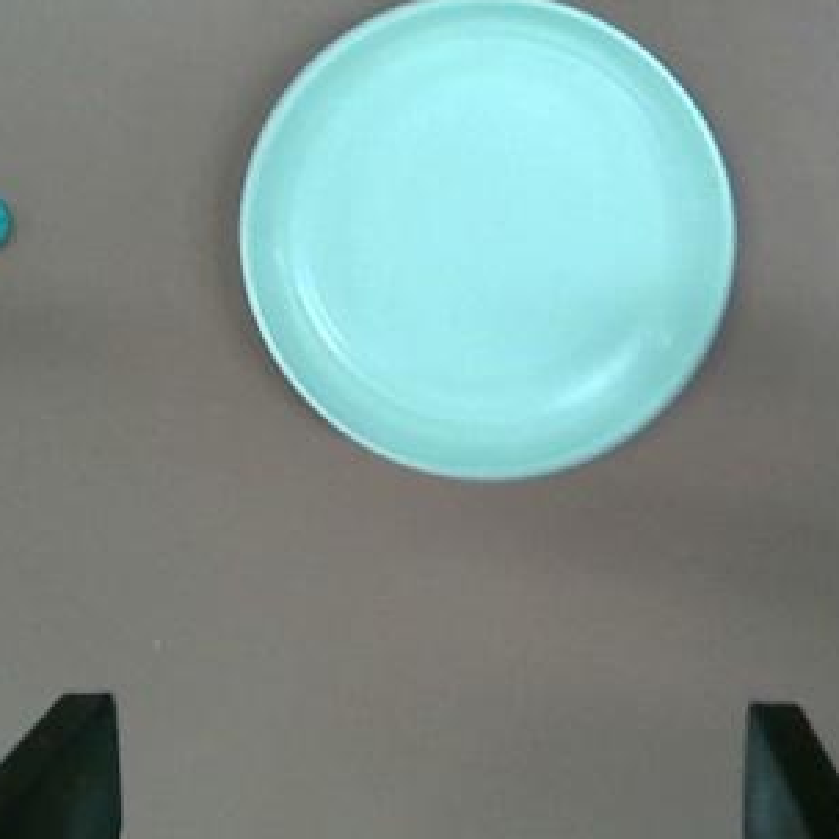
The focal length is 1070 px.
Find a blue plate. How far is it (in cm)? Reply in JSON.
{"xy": [489, 194], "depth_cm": 44.7}
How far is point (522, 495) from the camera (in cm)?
48.8
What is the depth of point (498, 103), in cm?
43.6
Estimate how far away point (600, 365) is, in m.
0.466
